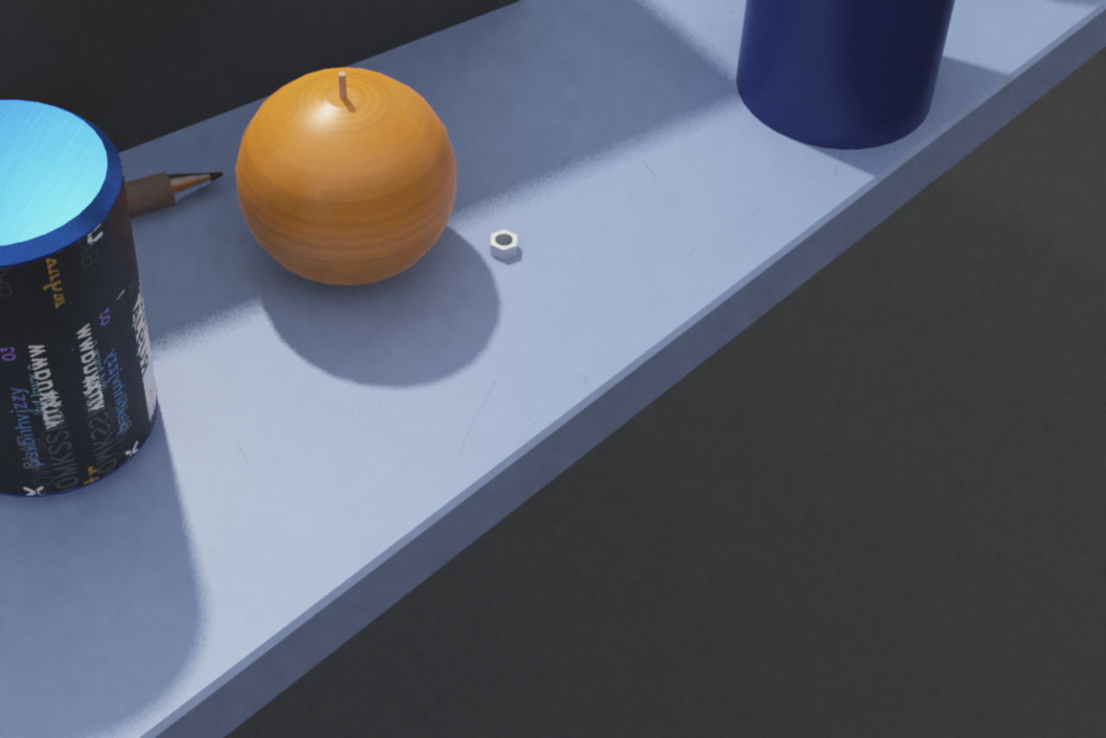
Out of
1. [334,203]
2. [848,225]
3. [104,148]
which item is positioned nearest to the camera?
[104,148]

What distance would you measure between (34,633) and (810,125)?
355 mm

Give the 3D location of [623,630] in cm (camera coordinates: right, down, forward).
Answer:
(5.0, 18.4, 139.6)

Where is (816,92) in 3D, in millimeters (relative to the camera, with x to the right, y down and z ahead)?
(101, -106, 760)

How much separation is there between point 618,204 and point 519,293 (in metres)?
0.062

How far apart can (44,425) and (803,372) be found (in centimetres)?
102.7

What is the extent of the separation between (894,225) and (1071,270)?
15.2 centimetres

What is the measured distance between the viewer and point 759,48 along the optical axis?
0.769 meters

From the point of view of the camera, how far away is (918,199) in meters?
1.726

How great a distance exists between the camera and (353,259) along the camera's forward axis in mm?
677

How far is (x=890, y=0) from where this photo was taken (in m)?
0.726

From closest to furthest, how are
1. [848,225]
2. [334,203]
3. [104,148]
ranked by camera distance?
[104,148] → [334,203] → [848,225]

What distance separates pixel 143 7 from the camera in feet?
2.367

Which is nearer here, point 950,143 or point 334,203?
point 334,203

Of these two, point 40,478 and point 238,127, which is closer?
point 40,478

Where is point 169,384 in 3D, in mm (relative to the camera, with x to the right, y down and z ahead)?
(-131, 5, 677)

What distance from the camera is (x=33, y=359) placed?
592mm

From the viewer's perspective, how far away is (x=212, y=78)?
76.3cm

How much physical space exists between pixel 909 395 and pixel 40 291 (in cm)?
108.0

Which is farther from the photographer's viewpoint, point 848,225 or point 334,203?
point 848,225

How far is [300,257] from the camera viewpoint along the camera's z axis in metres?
0.680

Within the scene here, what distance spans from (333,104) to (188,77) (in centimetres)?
10.8

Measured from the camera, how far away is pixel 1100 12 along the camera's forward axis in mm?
851
